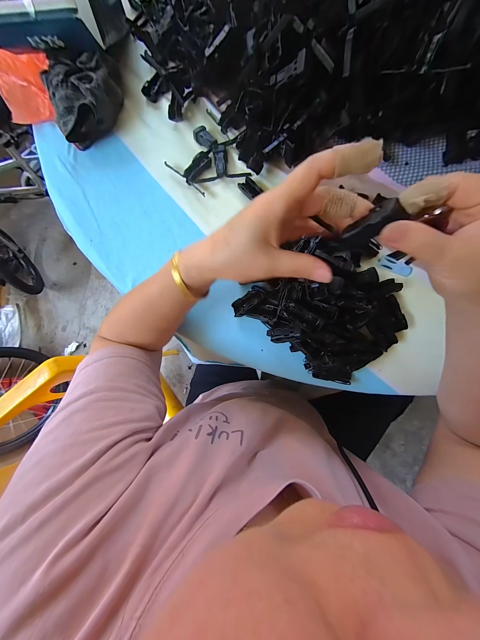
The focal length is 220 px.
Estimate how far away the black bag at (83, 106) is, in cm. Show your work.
Edges: (83, 53), (83, 151)
Actual span ~ 15.0 cm
Span in pixels = 151 - 53 = 98 px
Depth = focal length * actual span / span in pixels = 220 * 15.0 / 98 = 33.7 cm
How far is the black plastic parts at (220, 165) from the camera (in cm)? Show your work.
Edges: (174, 172), (250, 172)
Actual span ~ 11.1 cm
Span in pixels = 250 - 174 = 76 px
Depth = focal length * actual span / span in pixels = 220 * 11.1 / 76 = 32.1 cm
